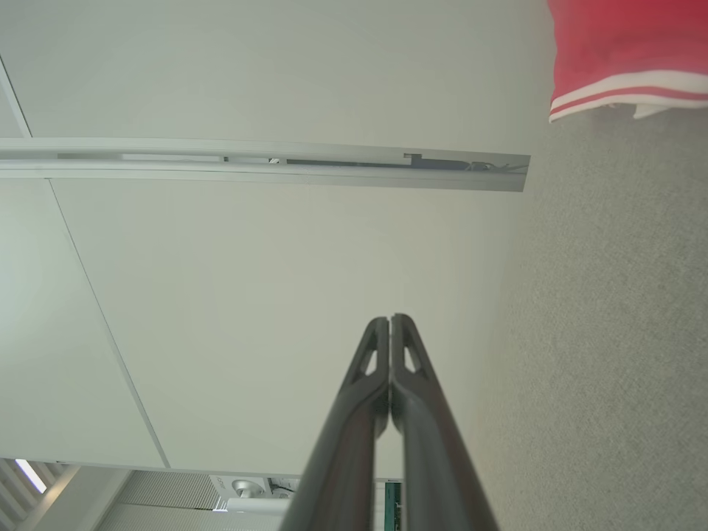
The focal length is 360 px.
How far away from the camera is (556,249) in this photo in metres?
0.305

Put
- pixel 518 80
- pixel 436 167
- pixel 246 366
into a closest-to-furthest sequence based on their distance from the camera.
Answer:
pixel 518 80 → pixel 436 167 → pixel 246 366

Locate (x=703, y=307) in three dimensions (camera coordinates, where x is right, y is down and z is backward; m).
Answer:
(0.164, 0.019, -0.153)

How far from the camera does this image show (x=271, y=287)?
90.6 cm

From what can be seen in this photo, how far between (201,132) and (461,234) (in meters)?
0.564

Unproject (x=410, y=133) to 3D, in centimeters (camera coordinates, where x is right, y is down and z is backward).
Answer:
(10.7, -25.0, -70.8)

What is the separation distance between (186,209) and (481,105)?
0.642m

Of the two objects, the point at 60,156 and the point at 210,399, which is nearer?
the point at 60,156

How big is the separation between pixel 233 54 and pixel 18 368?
1.101 meters

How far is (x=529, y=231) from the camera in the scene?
383 mm

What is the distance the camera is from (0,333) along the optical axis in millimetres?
1041

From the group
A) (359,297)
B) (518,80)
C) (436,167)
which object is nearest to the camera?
(518,80)

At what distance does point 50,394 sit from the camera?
113.8 centimetres

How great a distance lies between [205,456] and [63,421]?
456 millimetres

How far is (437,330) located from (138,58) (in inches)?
32.59

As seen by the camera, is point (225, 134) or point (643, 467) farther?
point (225, 134)

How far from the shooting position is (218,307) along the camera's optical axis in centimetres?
94.7

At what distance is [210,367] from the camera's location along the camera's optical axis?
104.5cm

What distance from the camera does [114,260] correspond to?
899mm

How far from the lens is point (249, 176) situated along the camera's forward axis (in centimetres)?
78.8

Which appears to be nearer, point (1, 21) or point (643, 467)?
point (643, 467)

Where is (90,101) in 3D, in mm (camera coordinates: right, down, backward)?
(-516, -320, -771)

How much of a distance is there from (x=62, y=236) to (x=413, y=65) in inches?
32.38
